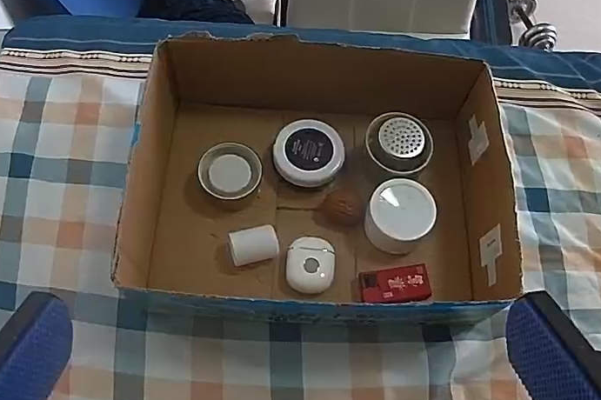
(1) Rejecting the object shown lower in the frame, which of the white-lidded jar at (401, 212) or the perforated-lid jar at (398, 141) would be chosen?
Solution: The perforated-lid jar
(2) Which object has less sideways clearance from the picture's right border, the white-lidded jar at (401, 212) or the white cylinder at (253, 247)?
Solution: The white-lidded jar
